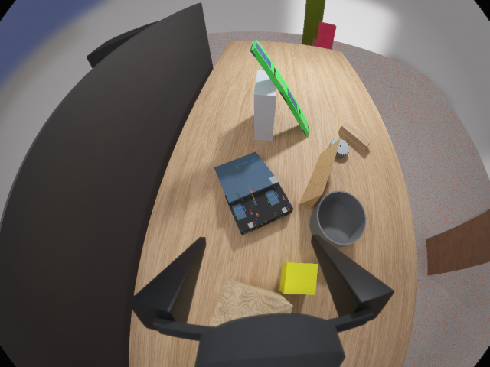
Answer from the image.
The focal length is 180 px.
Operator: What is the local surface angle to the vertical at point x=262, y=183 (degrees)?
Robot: 73 deg.
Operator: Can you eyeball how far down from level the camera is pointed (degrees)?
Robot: 63 deg.
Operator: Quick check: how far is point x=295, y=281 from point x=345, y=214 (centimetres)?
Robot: 18.0 cm.
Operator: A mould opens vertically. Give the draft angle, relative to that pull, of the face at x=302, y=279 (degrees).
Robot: 90 deg.
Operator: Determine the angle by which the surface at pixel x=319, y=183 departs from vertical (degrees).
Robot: 18 deg.
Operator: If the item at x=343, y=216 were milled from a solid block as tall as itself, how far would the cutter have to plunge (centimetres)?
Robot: 4.8 cm.
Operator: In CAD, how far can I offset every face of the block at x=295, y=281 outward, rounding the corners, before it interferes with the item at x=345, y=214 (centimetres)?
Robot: 4.4 cm.
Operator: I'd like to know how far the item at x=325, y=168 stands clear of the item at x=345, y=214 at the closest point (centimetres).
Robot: 0.5 cm.
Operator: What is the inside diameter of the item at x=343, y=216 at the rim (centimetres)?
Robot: 9.5 cm.
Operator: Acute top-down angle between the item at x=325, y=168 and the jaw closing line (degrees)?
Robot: 60 deg.
